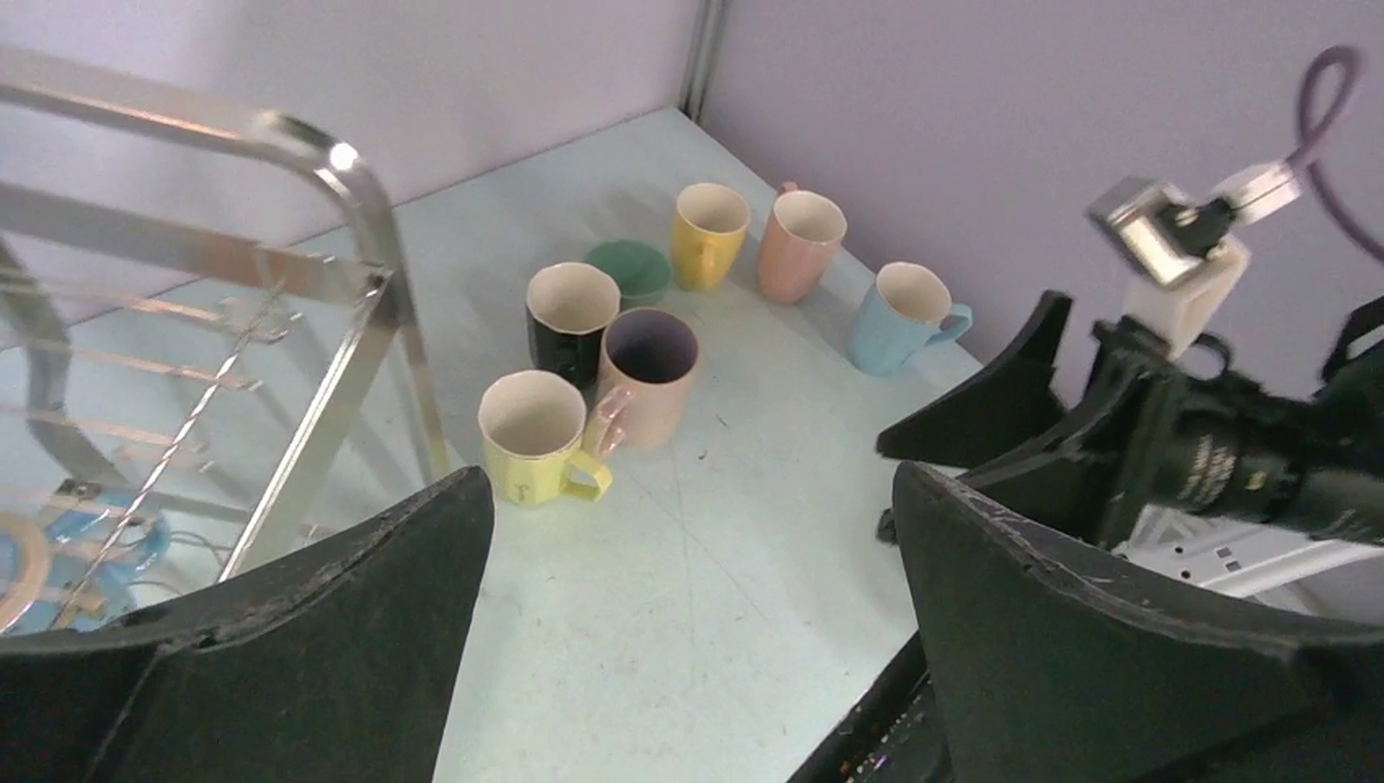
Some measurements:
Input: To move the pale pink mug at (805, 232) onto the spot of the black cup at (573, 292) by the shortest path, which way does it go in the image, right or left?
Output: Left
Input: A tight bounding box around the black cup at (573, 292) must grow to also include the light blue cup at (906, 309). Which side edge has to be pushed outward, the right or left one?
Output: Right
